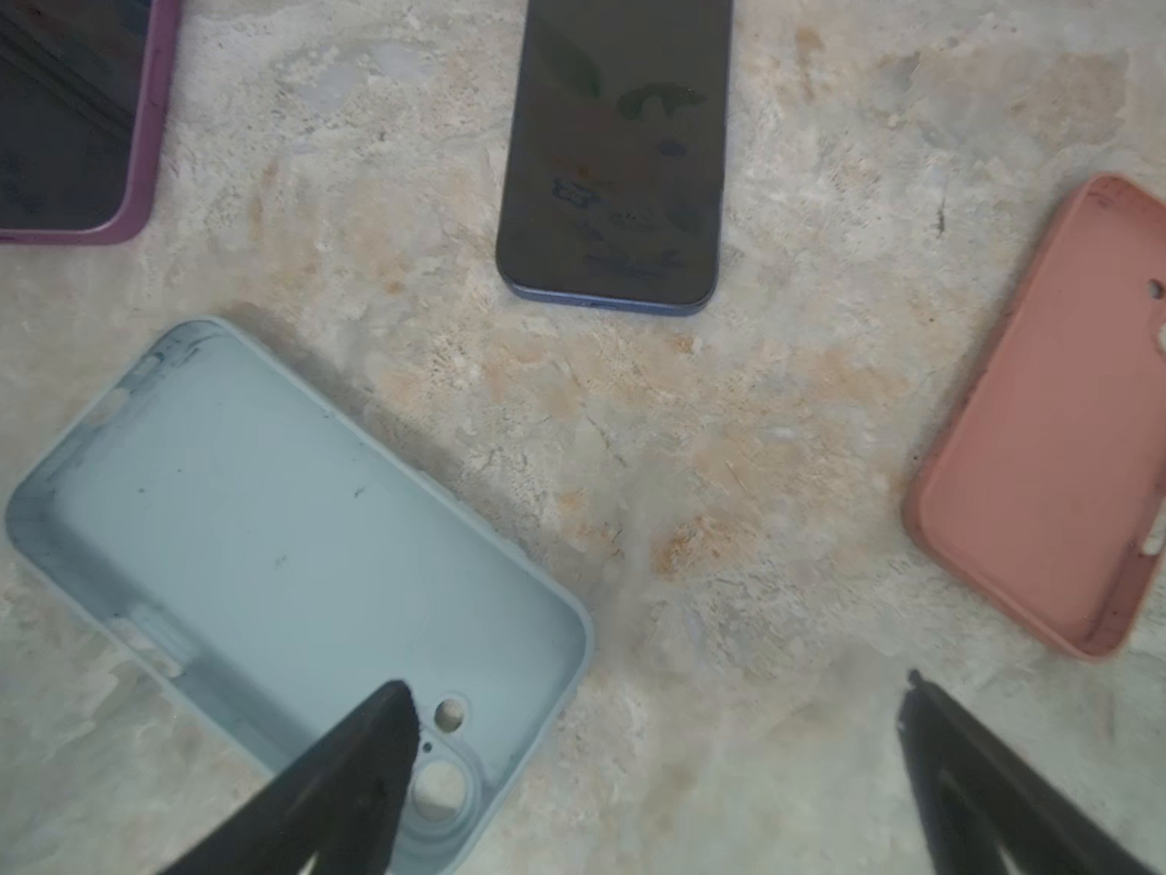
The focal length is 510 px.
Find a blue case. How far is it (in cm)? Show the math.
Location: (283, 530)
Opposite edges: (91, 405), (522, 772)
Size in the image = sqrt((522 - 91)^2 + (772 - 405)^2) = 566 px
Physical size ≈ 15.7 cm
Distance = focal length * physical size / size in the image = 510 * 15.7 / 566 = 14.1 cm
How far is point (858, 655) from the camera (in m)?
0.157
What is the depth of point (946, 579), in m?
0.163
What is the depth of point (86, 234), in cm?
15.0
